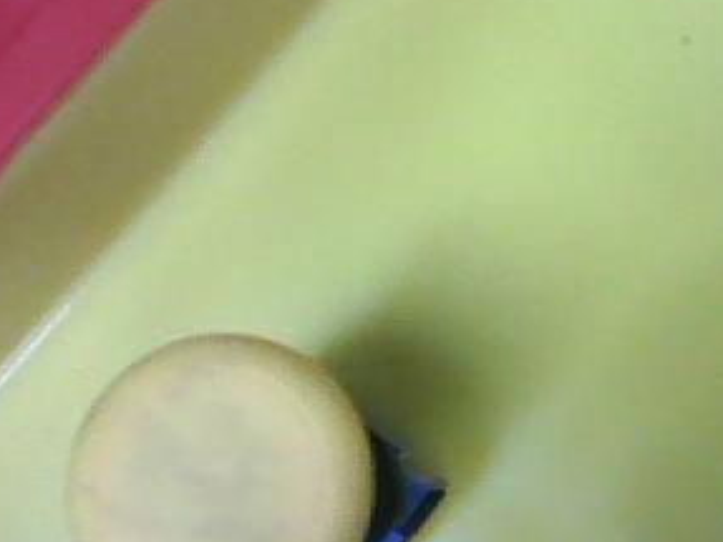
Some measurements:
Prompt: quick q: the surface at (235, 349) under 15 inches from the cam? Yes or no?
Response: yes

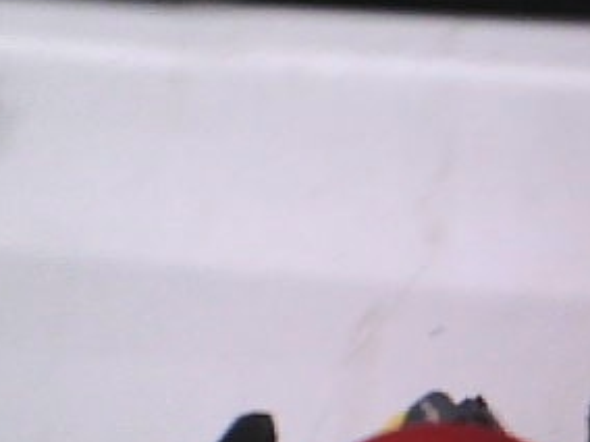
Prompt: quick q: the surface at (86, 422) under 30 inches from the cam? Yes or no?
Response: yes

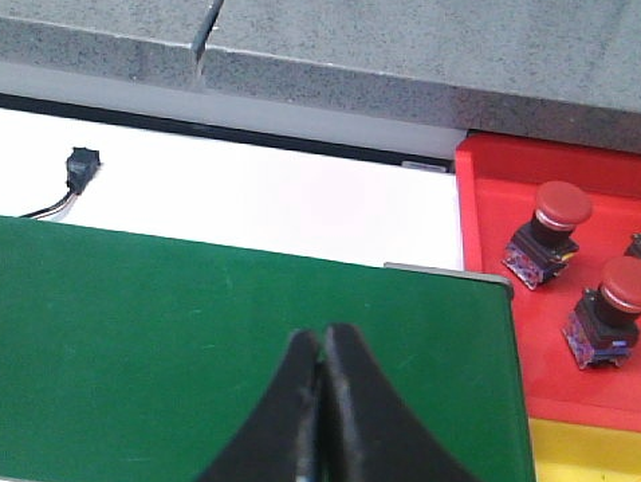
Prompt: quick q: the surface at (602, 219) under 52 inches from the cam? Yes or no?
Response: yes

